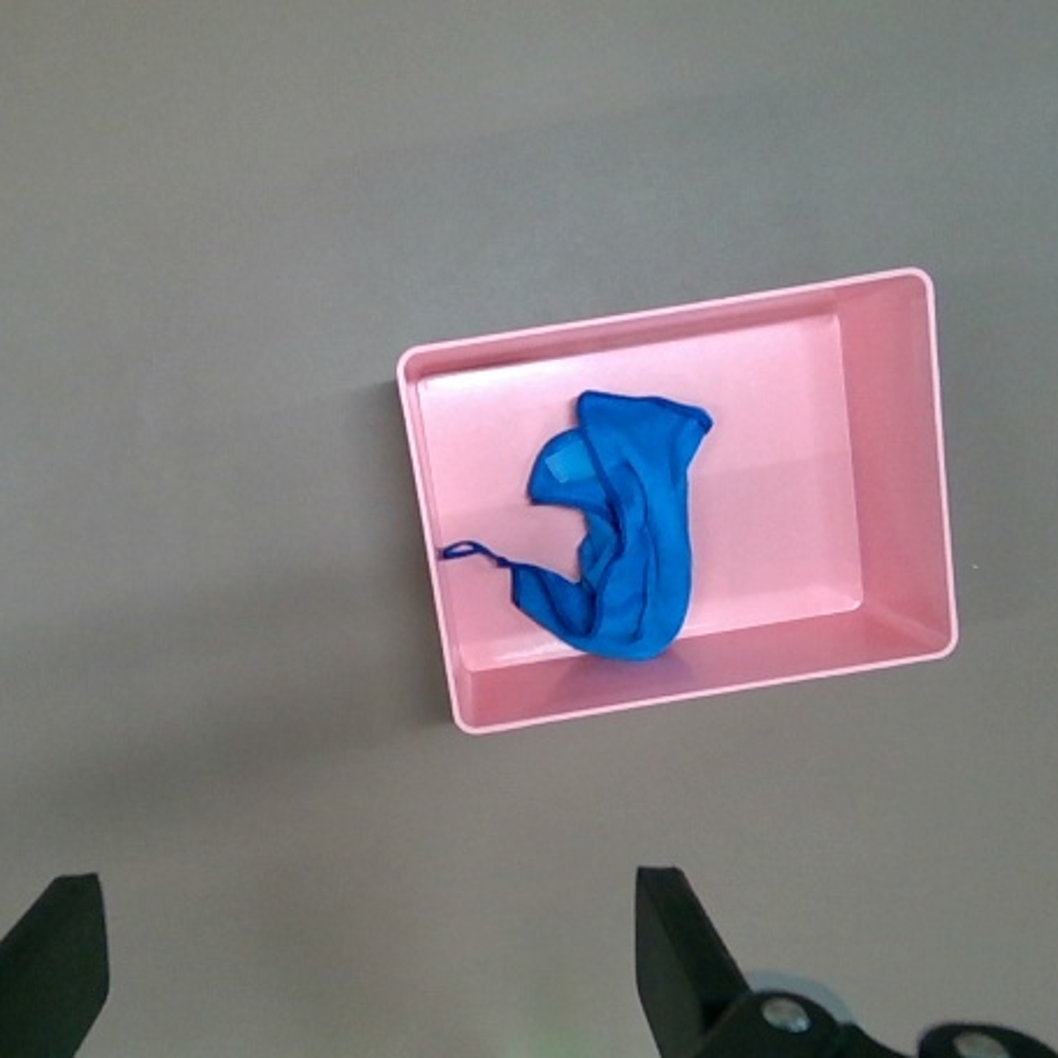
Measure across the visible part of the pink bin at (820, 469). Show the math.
Physical span: about 33.4 cm
Opposite edges: (427, 543), (942, 461)
Span in pixels = sqrt((942 - 427)^2 + (543 - 461)^2) = 521 px
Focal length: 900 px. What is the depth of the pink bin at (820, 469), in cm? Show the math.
Depth = focal length * physical span / span in pixels = 900 * 33.4 / 521 = 57.7 cm
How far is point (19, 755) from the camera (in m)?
0.669
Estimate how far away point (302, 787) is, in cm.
67.5
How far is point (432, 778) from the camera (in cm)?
67.5
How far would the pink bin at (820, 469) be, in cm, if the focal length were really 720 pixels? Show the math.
Depth = focal length * physical span / span in pixels = 720 * 33.4 / 521 = 46.2 cm
